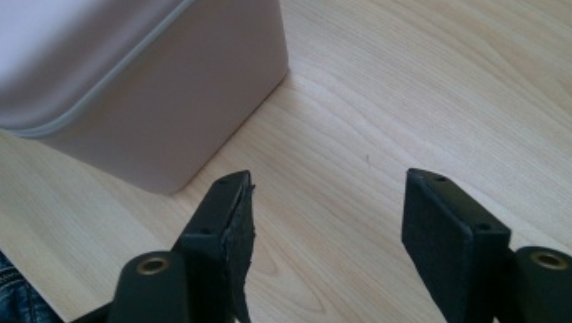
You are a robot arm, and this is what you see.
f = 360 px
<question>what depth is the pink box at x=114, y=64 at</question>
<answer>14.9 centimeters.</answer>
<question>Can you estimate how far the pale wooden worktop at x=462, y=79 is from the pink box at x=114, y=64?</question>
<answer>23.4 centimeters.</answer>
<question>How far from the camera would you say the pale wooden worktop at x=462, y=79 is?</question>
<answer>26.6 centimeters.</answer>
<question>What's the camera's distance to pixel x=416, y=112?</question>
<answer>26.3 centimeters.</answer>
